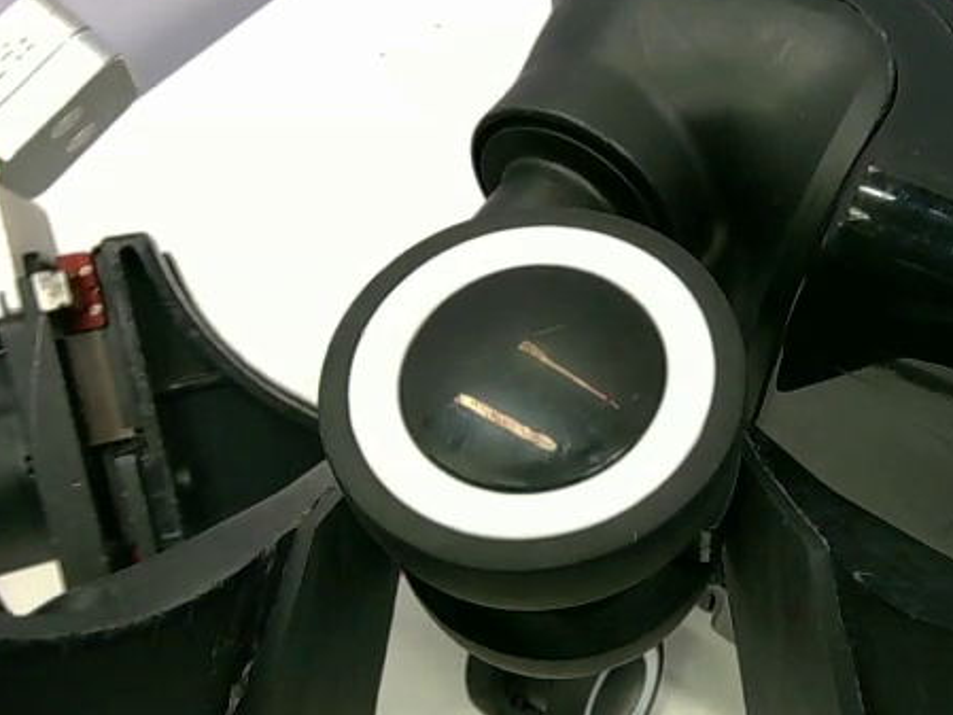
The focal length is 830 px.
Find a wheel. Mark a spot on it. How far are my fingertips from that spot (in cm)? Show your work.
Where the fingertips would meet: at (565, 441), depth ≈ 14.9 cm
Wheel: at (527, 378), depth ≈ 10.5 cm
Forward = object depth - fingertip depth = 10.5 - 14.9 = -4.4 cm
Right of the fingertips ≈ -0.3 cm
Down from the fingertips ≈ -1.4 cm
Distance = √(forward² + right² + down²) = √((-4.4)² + (-0.3)² + (-1.4)²) = 4.6 cm
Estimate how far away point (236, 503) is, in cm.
20.8
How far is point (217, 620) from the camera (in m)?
0.07
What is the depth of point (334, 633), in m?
0.10
